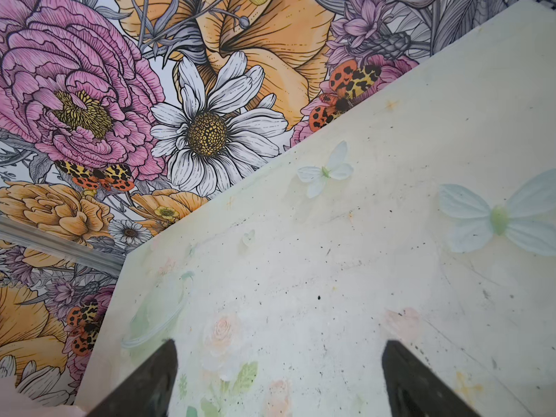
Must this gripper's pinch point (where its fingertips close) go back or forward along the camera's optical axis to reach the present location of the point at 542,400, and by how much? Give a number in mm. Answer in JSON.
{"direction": "forward", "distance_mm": 74}

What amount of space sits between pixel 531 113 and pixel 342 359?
0.335 m

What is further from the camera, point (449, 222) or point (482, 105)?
point (482, 105)

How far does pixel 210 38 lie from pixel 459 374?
19.76 inches

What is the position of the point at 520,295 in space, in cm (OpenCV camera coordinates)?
(21.3, 7.1, 20.0)

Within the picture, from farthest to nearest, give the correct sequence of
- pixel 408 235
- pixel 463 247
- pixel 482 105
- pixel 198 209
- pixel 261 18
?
pixel 198 209, pixel 261 18, pixel 482 105, pixel 408 235, pixel 463 247

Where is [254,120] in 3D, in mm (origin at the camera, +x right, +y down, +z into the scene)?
(-48, -164, 483)

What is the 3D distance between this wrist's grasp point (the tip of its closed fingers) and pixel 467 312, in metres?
0.221

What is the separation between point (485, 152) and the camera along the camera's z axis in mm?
274

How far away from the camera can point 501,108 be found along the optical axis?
288 mm

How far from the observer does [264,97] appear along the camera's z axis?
452 millimetres

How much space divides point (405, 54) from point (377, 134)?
0.488 ft

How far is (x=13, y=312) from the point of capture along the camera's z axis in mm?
608

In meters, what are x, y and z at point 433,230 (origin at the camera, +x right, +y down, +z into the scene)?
(0.179, 0.025, 0.267)

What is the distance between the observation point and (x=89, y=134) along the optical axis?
0.488 meters

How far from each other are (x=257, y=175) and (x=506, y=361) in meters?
0.475

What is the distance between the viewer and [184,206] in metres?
0.659

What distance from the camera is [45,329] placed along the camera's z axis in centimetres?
64.2

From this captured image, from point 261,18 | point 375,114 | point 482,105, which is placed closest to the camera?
point 482,105

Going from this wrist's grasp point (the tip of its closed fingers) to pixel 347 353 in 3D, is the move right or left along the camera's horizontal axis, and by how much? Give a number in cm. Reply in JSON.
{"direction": "right", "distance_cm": 7.9}

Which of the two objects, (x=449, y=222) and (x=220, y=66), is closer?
(x=449, y=222)

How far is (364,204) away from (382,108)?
0.175 m

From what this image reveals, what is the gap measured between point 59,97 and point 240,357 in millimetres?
528

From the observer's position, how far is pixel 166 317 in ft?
1.656

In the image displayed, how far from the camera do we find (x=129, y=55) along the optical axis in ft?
1.283

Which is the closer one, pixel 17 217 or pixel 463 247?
pixel 463 247

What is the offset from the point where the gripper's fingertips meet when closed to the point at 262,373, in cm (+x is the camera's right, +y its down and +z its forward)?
(-2.1, 15.6, 21.7)
